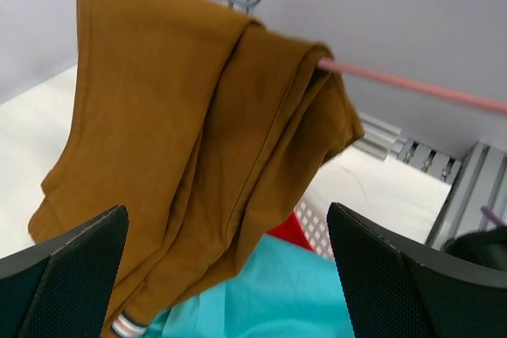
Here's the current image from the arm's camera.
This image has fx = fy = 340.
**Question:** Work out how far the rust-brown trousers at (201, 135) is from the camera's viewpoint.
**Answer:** In this image, the depth of the rust-brown trousers at (201, 135) is roughly 23.0 cm.

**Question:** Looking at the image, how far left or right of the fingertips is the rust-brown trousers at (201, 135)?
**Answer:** The lateral offset of the rust-brown trousers at (201, 135) from the gripper fingertips is 1.7 cm left.

